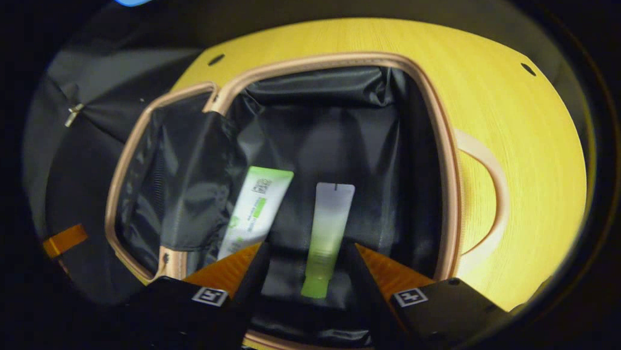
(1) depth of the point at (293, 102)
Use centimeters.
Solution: Around 22.4 centimeters
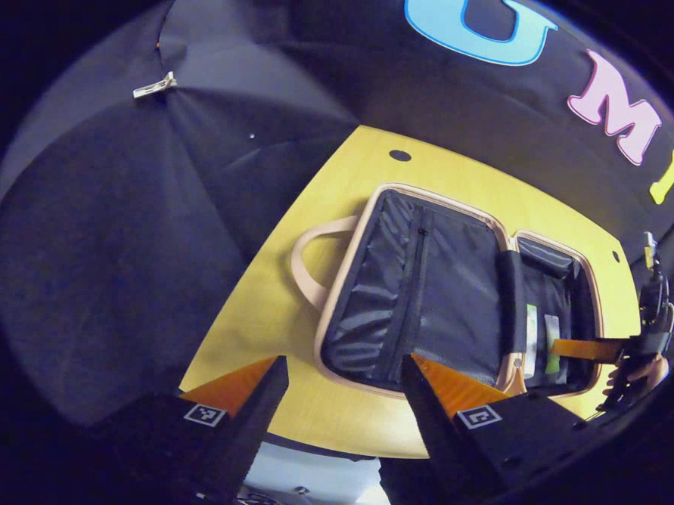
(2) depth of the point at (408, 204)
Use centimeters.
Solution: Around 33.3 centimeters
